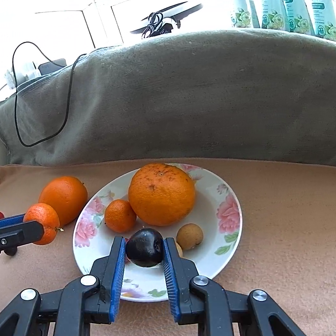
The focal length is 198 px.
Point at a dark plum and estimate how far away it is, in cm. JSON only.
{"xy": [144, 247], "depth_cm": 11.3}
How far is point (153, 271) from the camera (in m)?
0.180
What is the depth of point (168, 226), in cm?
21.4
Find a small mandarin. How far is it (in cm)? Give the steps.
Pixel: (120, 215)
Edges: (110, 202), (128, 231)
Apparent size = √((128 − 110)² + (231 − 202)²) = 34 px
Actual size ≈ 3.8 cm
Distance = focal length × actual size ÷ apparent size = 198 × 3.8 ÷ 34 = 22.1 cm
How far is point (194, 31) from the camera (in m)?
0.162
